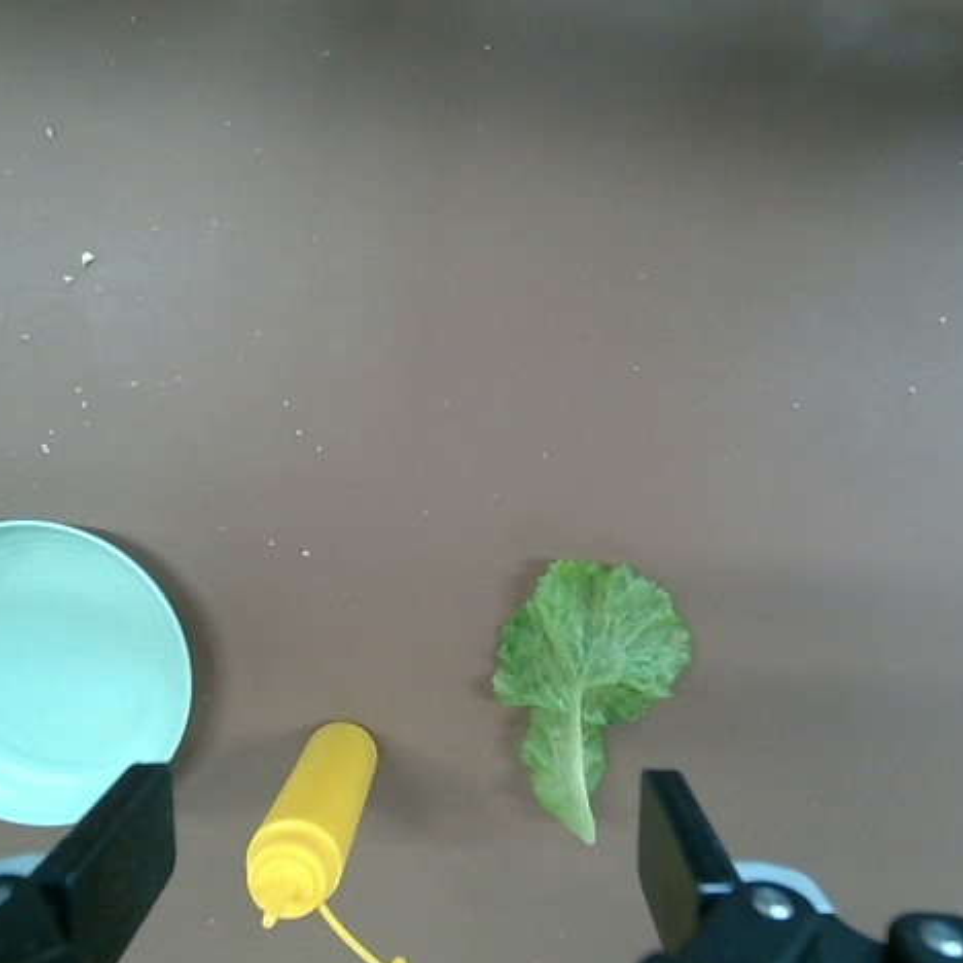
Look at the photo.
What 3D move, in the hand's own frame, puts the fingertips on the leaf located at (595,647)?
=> Right by 9.4 centimeters / down by 7.1 centimeters / forward by 32.3 centimeters
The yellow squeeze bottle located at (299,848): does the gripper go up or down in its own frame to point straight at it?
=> Down
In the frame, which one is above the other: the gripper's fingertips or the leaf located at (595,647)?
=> The leaf located at (595,647)
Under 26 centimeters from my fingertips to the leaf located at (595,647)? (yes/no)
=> No
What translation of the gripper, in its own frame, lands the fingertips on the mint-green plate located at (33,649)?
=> Left by 26.8 centimeters / down by 8.0 centimeters / forward by 34.9 centimeters
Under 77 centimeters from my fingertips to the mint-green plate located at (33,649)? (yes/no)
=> Yes
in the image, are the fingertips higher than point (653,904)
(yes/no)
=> Yes
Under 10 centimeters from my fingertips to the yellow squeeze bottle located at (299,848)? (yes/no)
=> No
